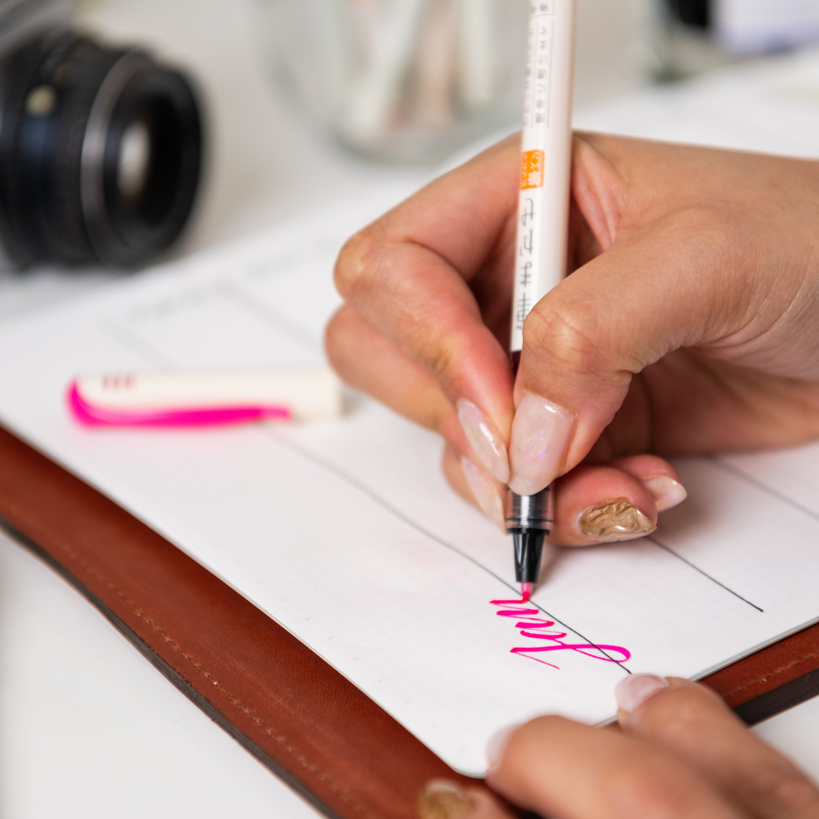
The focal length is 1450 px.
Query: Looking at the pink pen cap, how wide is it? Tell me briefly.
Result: Measured across, the pink pen cap comes to 1.1 cm.
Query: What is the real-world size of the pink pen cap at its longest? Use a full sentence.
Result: Based on the photo, the length of the pink pen cap is estimated at 5.9 cm.
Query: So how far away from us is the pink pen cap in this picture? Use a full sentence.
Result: The range from the camera to the pink pen cap is 31.4 cm.
